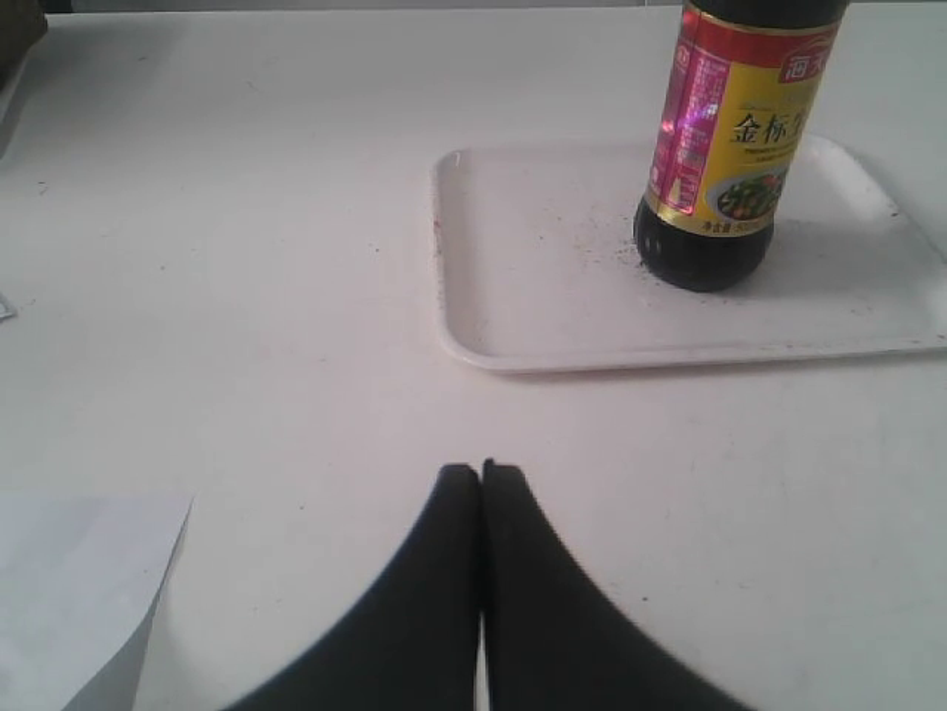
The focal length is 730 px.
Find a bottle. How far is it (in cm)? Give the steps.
Pixel: (733, 141)
Edge pixels: (664, 111), (793, 154)
Apparent size = √((793 - 664)² + (154 - 111)²) = 136 px
True size ≈ 5.8 cm
Distance = focal length · true size / apparent size = 730 · 5.8 / 136 = 31.1 cm
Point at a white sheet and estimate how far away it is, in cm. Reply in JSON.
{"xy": [74, 594], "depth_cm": 25.2}
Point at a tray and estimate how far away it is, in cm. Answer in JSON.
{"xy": [517, 280], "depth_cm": 37.5}
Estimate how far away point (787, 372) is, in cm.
32.8
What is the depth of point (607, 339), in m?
0.343
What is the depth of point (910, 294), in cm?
36.8
